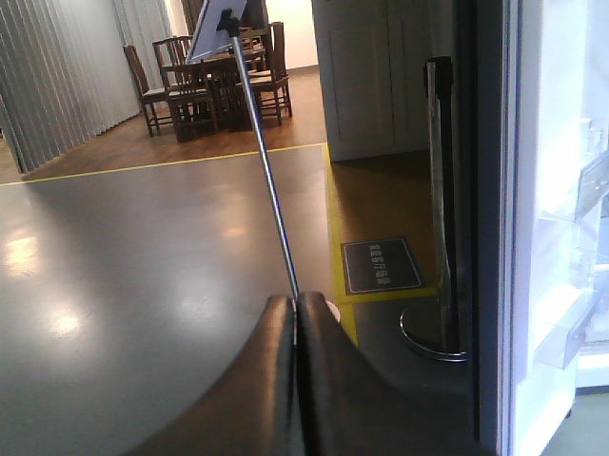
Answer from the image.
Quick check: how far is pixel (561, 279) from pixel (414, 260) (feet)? 3.5 feet
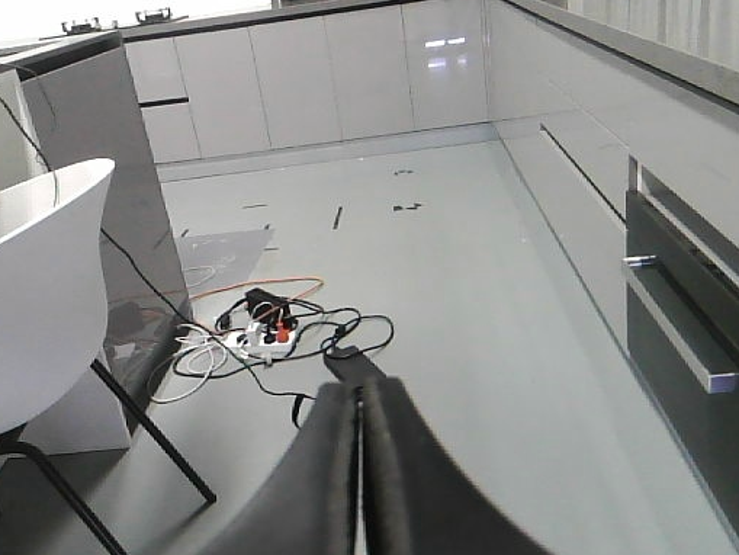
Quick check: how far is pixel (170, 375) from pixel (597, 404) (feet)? 3.7 feet
